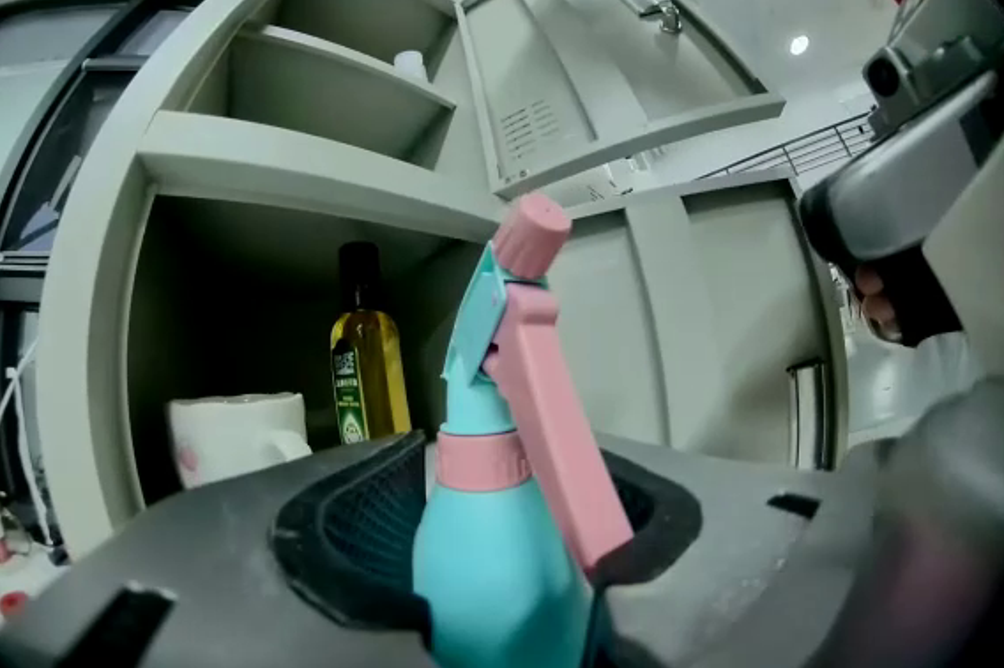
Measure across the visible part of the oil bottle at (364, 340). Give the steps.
Real size ≈ 5.3 cm
Edges: (331, 345), (398, 336)
Apparent size = sqrt((398 - 331)^2 + (345 - 336)^2) = 68 px
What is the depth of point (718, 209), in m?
0.161
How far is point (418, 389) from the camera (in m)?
0.352
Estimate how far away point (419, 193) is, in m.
0.168
